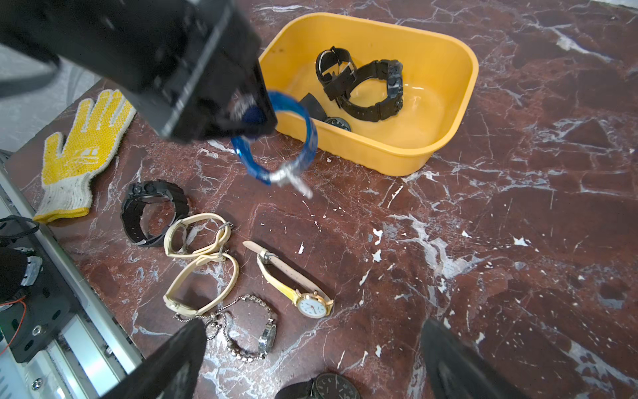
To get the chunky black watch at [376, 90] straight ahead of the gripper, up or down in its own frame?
up

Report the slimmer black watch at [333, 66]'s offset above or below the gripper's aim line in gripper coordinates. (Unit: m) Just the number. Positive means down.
-0.105

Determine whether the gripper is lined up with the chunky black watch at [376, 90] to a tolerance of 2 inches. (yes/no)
no

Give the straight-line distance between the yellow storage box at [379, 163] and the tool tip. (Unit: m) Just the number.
0.193

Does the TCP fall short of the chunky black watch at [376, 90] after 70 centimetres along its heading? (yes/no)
no

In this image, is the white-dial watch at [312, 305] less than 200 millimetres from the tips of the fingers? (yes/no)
yes

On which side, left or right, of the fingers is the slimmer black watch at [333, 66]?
right

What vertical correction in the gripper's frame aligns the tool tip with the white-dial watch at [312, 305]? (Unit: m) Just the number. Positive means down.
0.094

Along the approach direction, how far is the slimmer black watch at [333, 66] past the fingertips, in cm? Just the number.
32.5

